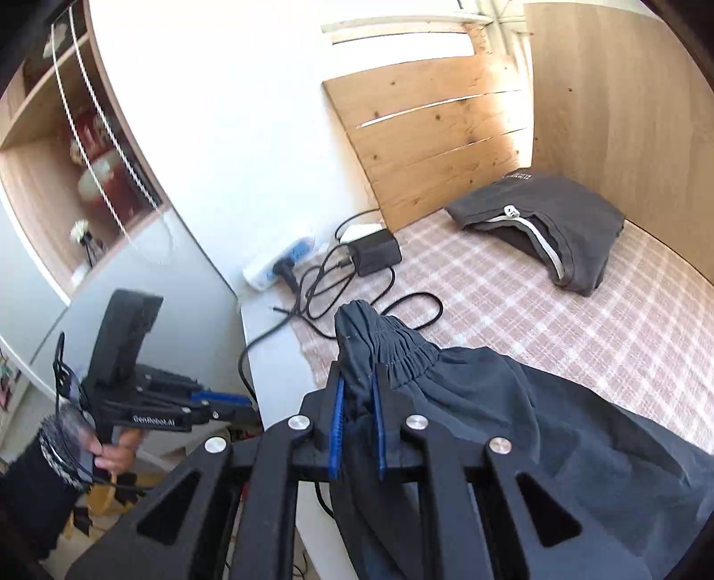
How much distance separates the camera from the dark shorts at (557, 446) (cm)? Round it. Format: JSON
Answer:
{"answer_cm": 13}
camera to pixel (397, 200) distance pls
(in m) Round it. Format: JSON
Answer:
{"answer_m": 0.43}
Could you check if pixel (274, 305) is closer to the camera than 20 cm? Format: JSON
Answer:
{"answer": false}
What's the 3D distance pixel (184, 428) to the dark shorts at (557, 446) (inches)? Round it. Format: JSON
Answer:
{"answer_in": 10}
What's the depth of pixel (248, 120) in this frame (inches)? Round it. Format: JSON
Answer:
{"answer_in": 12}
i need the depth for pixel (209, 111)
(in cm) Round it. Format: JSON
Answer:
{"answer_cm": 28}
